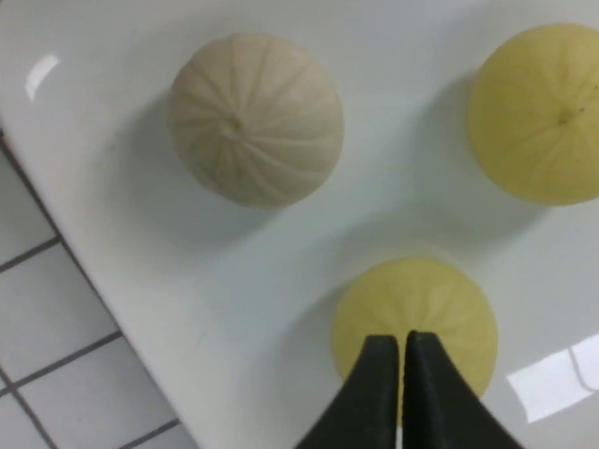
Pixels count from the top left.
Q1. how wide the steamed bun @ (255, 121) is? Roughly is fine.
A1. It's about 5 cm across.

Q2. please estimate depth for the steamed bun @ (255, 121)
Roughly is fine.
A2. Estimated at 15 cm.

